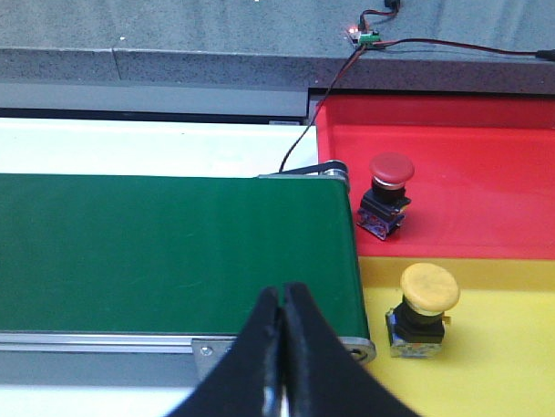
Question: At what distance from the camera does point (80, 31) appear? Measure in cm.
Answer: Approx. 53.3 cm.

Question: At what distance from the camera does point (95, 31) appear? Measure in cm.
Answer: Approx. 53.4 cm.

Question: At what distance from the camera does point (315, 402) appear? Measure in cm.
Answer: Approx. 6.6 cm.

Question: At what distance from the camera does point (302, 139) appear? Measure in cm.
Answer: Approx. 54.5 cm.

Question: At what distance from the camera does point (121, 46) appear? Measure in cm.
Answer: Approx. 50.5 cm.

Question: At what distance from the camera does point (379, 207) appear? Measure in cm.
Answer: Approx. 40.1 cm.

